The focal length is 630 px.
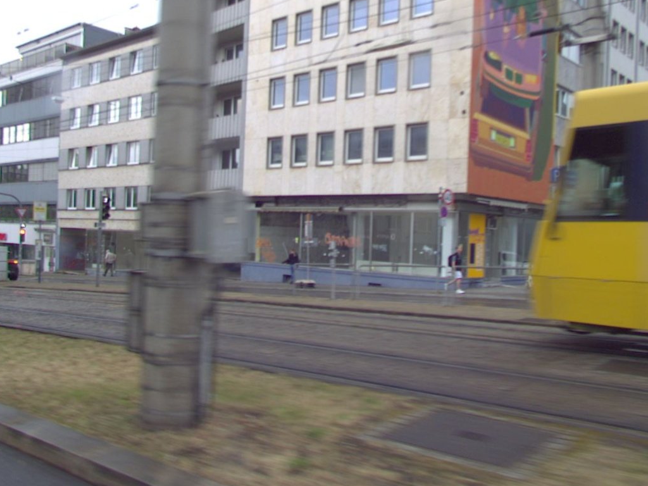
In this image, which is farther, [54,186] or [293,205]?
[54,186]

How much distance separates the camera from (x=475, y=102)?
23645 mm

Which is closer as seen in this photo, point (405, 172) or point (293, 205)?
point (405, 172)

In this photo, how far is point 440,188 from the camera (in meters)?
24.0

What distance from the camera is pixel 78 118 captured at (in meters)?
42.6

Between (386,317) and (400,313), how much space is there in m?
0.42

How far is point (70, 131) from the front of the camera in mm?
43599

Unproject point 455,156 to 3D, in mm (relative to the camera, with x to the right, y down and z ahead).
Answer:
(4894, -3130, 23601)

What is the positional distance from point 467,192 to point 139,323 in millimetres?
14842

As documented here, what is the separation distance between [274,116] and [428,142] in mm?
8570

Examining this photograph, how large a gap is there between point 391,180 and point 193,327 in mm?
15693

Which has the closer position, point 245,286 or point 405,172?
point 405,172

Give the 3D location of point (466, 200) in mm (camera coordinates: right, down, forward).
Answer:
(5538, -1617, 24856)

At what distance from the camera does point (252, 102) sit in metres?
30.7

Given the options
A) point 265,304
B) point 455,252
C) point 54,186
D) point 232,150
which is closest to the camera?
point 265,304

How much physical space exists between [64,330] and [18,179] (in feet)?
141

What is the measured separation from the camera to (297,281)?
28.9 metres

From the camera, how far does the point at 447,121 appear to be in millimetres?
23874

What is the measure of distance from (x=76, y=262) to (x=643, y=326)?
43.6 metres

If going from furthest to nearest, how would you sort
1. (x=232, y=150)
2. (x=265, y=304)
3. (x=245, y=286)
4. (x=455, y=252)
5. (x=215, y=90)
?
(x=232, y=150), (x=245, y=286), (x=455, y=252), (x=265, y=304), (x=215, y=90)

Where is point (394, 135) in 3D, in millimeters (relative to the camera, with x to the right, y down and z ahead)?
(2813, -4176, 25289)

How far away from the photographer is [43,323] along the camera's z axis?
11407 mm

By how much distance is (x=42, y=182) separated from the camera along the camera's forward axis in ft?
152
